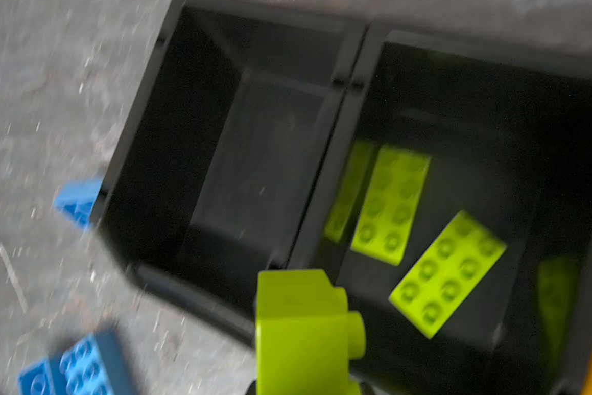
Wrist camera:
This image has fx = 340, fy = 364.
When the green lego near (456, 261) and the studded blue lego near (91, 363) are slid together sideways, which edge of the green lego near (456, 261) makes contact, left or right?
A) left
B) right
A)
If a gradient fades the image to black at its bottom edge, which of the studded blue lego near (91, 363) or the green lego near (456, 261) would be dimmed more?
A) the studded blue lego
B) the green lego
A)
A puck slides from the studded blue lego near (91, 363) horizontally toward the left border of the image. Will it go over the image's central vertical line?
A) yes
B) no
B)
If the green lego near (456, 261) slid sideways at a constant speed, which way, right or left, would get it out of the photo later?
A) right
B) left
B)
